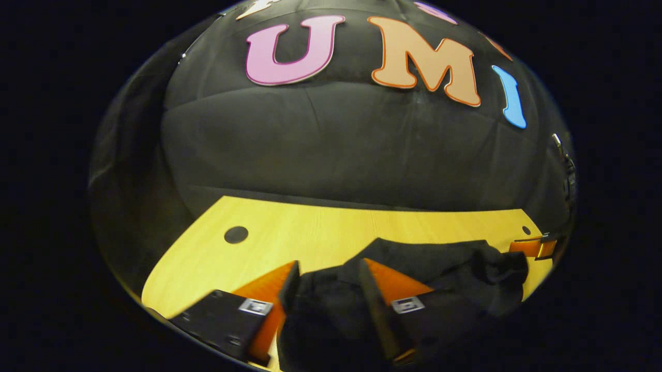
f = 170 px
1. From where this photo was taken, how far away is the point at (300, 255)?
22.8 cm
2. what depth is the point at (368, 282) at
10.2 cm
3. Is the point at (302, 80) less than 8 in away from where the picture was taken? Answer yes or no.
No
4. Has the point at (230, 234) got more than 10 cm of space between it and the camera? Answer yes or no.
Yes
